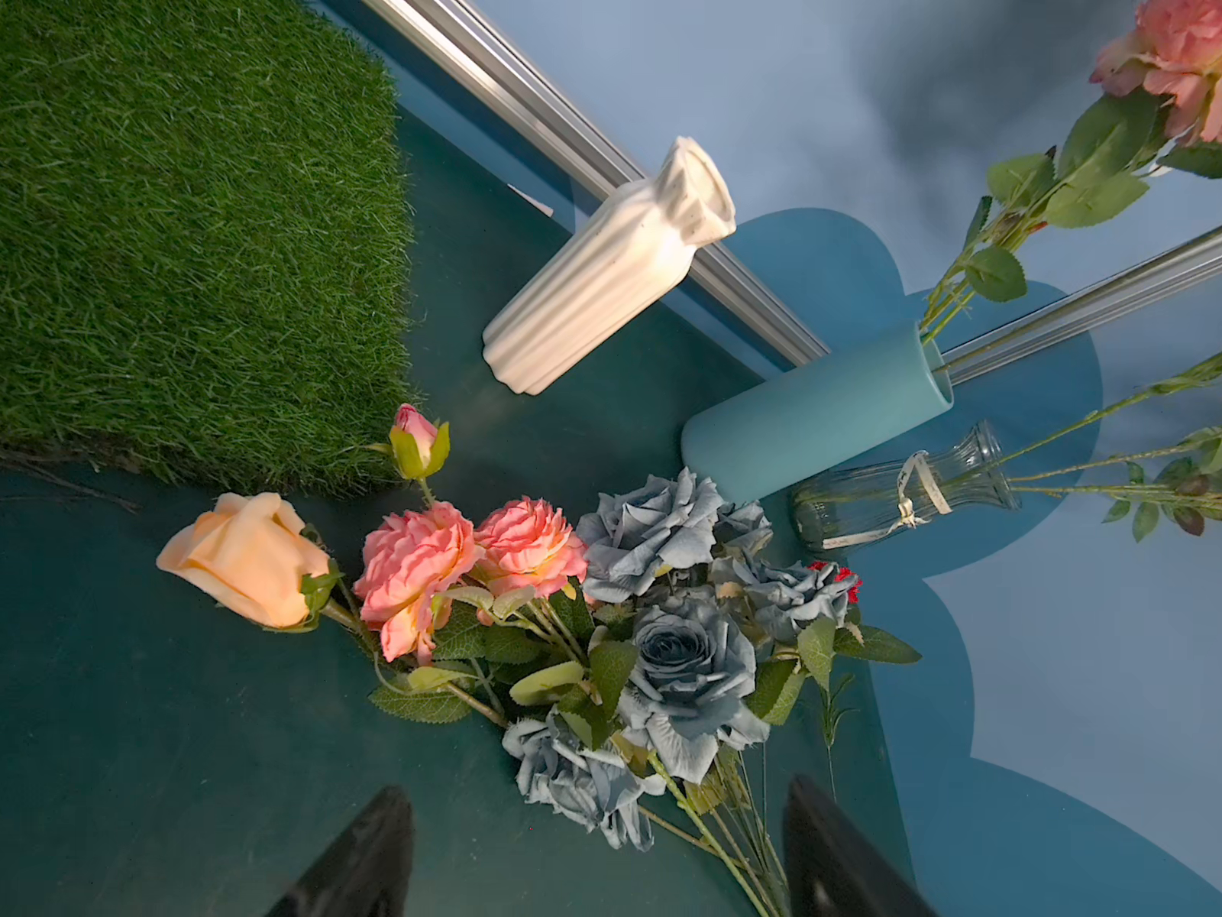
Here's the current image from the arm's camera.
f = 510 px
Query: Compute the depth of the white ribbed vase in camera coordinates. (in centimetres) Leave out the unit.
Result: 27.2
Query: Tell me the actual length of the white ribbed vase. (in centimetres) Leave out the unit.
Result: 17.5
